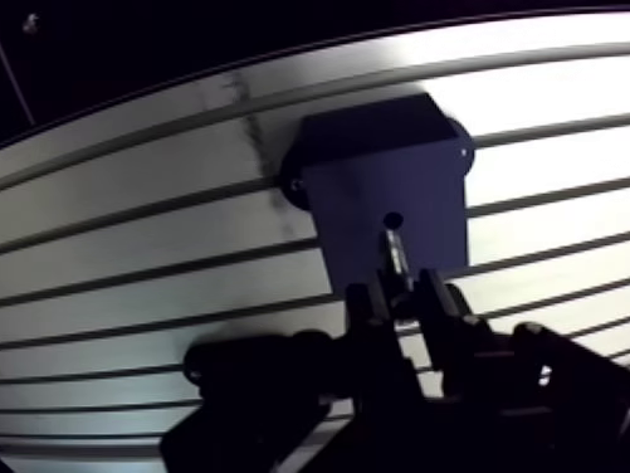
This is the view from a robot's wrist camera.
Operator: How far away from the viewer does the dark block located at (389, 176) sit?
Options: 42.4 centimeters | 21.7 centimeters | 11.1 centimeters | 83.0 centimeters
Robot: 21.7 centimeters
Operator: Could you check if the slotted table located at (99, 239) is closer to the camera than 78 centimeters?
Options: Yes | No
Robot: Yes
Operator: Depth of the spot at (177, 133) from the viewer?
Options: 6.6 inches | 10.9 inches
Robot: 10.9 inches
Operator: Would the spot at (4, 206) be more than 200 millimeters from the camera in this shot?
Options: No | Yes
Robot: Yes
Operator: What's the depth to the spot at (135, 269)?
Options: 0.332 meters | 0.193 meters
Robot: 0.332 meters
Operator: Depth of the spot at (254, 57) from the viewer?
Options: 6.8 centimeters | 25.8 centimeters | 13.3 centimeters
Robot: 25.8 centimeters
